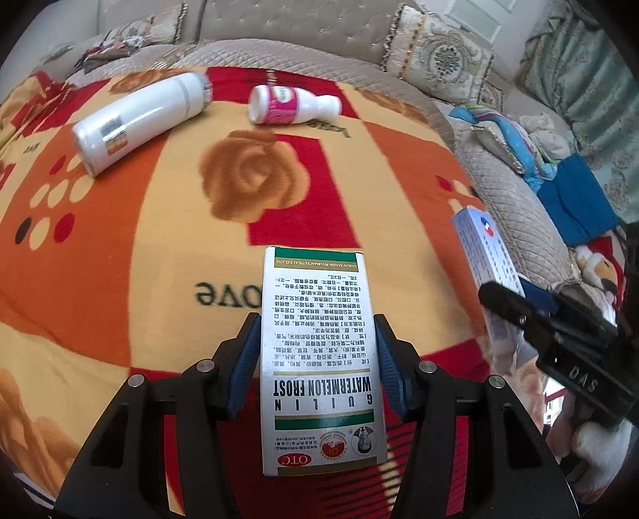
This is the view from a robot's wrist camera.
**Of point (471,378) and point (163,114), which sits deeper in the scene?**
Point (163,114).

**Let me know the depth of point (435,319). A rough figure will do.**
182 mm.

**Say which is more distant from the camera: point (319,311) or point (430,292).**
Point (430,292).

**Tell me the distance between the camera and point (266,209). A rough figure will do.**
196 mm.

